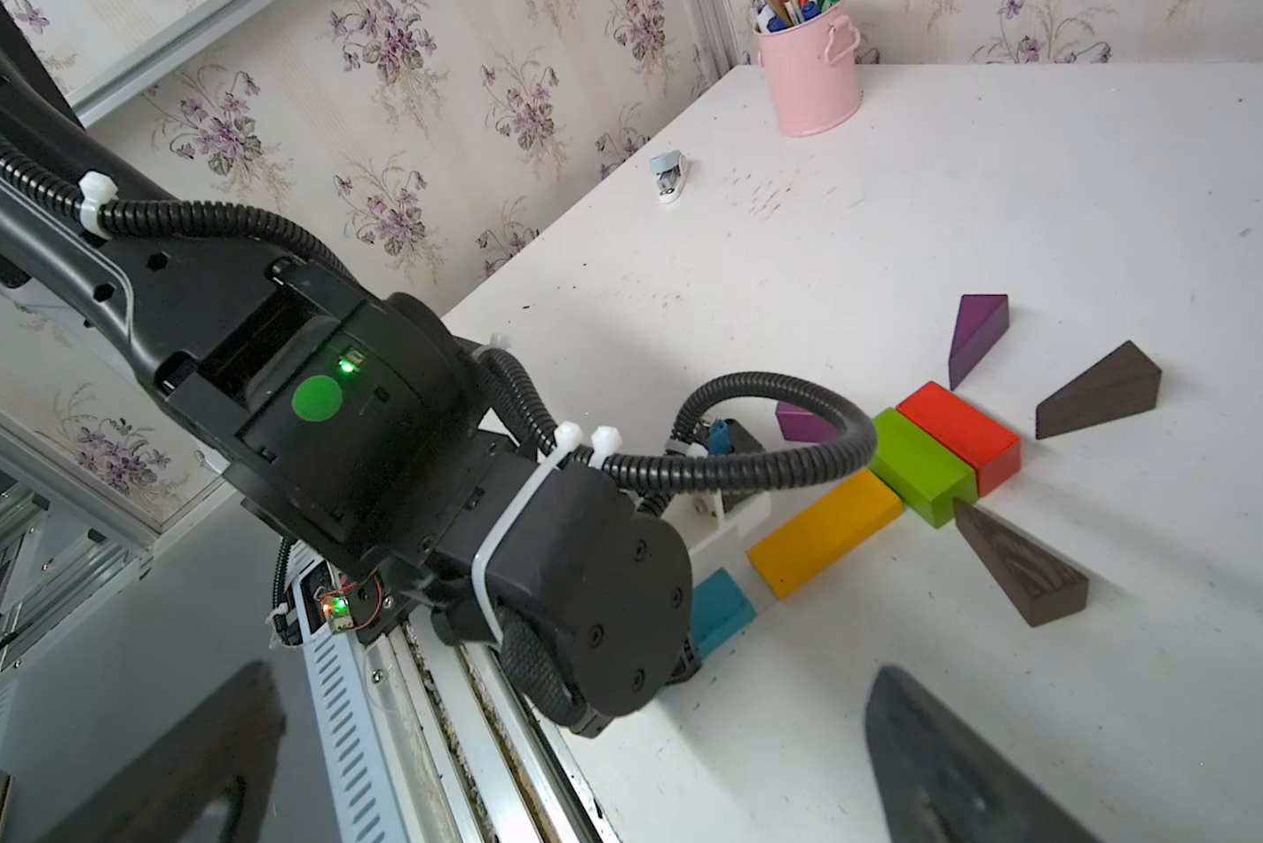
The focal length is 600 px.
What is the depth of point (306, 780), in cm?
41.7
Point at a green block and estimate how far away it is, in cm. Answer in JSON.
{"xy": [916, 464], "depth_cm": 34.6}
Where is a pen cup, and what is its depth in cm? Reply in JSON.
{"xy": [809, 53], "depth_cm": 63.1}
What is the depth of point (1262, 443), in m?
0.303
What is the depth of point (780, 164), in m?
0.668
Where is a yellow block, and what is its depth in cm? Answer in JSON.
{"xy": [827, 530], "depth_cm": 36.0}
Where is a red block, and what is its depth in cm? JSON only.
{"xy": [981, 441], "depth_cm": 33.8}
